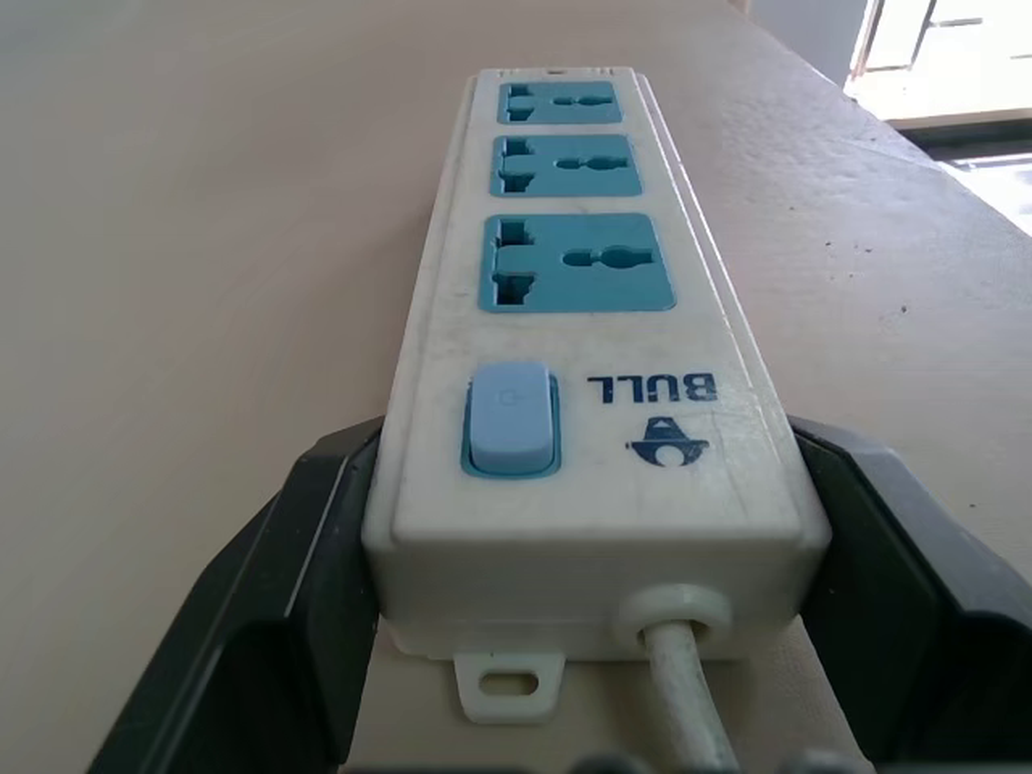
Input: Please report the distance between the lens and the pale blue switch seen at <511, 420>. Reply in plain English.
Output: The camera is separated from the pale blue switch seen at <511, 420> by 3 inches.
